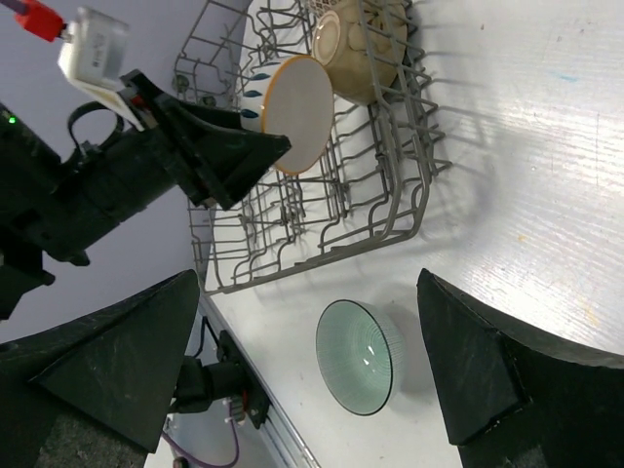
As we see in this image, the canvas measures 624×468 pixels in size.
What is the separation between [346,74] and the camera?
1.254ft

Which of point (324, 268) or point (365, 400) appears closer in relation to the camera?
point (365, 400)

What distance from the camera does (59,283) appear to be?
746mm

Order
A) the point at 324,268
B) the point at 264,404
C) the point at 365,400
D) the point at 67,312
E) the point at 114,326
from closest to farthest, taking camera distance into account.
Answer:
the point at 114,326 < the point at 365,400 < the point at 324,268 < the point at 264,404 < the point at 67,312

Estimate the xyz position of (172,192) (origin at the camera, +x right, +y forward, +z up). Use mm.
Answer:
(-307, 801, 81)

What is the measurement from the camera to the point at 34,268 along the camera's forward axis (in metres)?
0.29

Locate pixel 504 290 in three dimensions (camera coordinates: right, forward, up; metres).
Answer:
(0.152, 0.314, -0.048)

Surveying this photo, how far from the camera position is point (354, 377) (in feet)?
1.36

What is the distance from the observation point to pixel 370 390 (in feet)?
1.31

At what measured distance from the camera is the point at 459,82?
0.34 m

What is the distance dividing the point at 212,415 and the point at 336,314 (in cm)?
57.8

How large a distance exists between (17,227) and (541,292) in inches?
15.27

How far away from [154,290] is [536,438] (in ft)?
0.34

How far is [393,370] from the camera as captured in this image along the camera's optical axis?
0.34 meters

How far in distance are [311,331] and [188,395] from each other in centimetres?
24.6

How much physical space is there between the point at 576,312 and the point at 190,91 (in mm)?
702

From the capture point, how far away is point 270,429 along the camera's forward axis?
2.069ft

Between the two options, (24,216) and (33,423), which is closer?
(33,423)

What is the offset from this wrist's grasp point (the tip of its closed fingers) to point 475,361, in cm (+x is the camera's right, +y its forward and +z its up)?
(4.3, -5.8, -1.3)

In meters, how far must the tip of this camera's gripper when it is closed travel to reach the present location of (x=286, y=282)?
0.45

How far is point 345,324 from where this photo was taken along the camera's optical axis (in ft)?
1.38

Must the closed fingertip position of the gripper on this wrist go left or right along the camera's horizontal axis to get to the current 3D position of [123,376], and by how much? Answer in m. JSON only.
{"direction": "left", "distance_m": 0.043}

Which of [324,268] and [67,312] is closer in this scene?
[324,268]

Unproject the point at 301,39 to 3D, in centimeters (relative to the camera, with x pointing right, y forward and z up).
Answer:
(-2.5, 54.1, 27.1)

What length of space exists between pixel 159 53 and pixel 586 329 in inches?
29.06

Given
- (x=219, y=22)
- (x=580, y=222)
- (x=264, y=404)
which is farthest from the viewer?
(x=219, y=22)

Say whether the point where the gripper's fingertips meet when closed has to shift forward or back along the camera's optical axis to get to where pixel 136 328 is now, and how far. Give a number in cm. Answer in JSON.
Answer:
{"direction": "back", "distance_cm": 5.0}
